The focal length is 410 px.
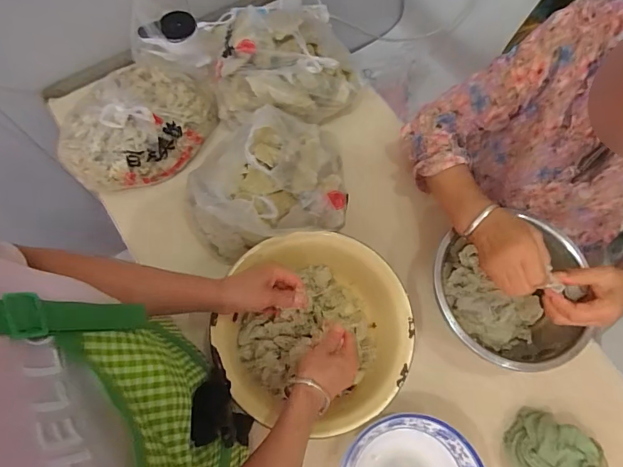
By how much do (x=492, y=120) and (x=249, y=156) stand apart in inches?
16.50

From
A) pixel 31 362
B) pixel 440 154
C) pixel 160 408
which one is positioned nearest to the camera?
pixel 31 362

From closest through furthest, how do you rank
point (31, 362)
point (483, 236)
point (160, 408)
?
point (31, 362)
point (160, 408)
point (483, 236)

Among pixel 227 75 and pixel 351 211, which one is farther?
pixel 351 211

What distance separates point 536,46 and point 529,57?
1.8cm

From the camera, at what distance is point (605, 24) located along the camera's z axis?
59.7cm

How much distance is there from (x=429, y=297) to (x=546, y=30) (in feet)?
1.504

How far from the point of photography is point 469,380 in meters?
0.644

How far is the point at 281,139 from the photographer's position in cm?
67.8

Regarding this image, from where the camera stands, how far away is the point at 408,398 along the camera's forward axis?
616 mm

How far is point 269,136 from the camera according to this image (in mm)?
679

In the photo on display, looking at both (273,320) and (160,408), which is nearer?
(160,408)

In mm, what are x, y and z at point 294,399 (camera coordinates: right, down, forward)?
(-19, 187, 458)

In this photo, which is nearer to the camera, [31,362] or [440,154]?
[31,362]

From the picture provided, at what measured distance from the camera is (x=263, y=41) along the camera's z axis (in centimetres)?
69.0

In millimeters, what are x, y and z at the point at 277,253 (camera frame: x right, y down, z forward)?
(-52, 31, 633)

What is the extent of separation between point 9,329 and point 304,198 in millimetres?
397

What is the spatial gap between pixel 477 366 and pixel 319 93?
0.522 metres

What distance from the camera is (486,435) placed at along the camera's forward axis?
0.613m

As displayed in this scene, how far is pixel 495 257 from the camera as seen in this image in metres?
0.535

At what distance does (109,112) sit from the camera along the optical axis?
2.088 ft

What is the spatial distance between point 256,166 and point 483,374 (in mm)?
490

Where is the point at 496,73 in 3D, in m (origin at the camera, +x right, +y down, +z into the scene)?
(0.306, -0.265, 0.674)
